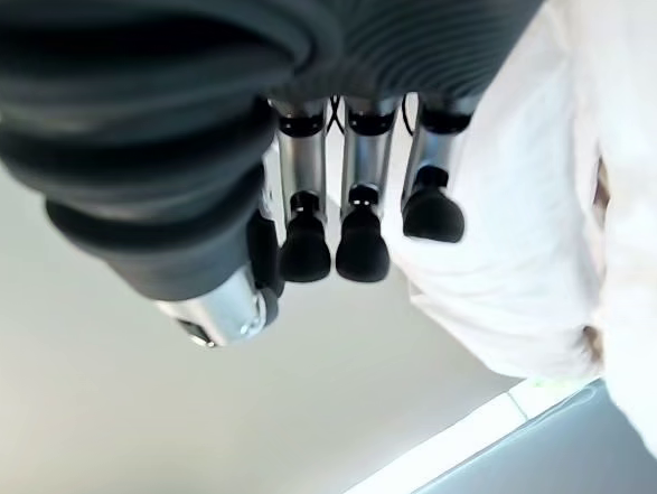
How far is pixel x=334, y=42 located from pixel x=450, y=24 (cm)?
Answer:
2.2
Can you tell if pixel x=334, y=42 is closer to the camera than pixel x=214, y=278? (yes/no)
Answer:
yes
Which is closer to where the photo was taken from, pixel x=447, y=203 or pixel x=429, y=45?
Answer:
pixel x=429, y=45
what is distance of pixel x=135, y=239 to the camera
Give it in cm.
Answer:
6.6
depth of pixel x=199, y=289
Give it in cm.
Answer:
8.5
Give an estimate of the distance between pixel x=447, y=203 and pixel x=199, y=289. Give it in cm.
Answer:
8.7
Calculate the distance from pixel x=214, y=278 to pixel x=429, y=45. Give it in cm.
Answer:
6.7
